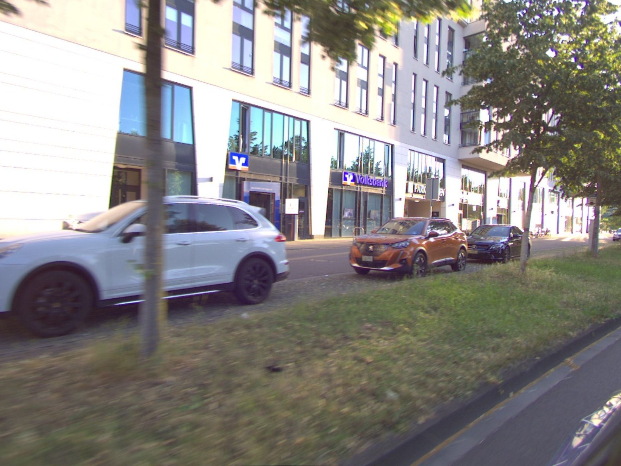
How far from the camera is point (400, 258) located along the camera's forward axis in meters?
9.02

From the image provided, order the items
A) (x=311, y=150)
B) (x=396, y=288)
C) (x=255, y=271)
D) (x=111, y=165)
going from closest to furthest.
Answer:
1. (x=255, y=271)
2. (x=396, y=288)
3. (x=111, y=165)
4. (x=311, y=150)

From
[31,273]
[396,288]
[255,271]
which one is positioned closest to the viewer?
[31,273]

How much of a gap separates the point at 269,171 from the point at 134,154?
731cm

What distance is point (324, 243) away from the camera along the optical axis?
63.9ft

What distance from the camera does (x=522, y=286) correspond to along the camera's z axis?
25.9 ft

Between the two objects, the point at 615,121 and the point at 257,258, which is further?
the point at 615,121

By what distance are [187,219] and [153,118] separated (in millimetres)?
2630

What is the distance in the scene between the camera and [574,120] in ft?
30.4

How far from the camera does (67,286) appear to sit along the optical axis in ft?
14.1

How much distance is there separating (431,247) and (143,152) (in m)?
12.2

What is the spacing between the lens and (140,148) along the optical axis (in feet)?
51.5

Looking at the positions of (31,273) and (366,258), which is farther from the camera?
(366,258)

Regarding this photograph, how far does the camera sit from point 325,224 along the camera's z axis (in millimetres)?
24250

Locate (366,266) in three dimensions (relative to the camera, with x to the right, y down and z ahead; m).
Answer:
(1.36, 0.79, 9.53)

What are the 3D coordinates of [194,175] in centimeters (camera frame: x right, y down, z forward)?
(-542, -258, 1755)

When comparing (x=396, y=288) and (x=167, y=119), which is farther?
(x=396, y=288)

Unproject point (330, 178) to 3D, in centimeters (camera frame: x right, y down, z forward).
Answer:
(124, -331, 2463)

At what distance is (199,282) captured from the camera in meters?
5.56

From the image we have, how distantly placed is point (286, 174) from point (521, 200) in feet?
136

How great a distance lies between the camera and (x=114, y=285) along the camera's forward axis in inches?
185

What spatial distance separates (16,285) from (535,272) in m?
10.8

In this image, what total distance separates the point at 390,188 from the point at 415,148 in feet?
15.7
